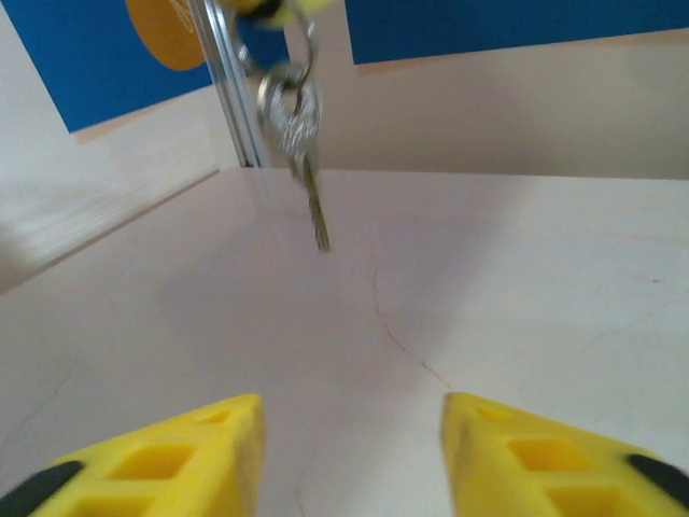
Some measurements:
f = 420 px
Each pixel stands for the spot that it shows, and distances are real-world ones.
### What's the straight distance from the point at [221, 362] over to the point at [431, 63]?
44.6cm

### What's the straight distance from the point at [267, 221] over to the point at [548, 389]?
35.6cm

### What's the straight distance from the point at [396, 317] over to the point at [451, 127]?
35.0cm

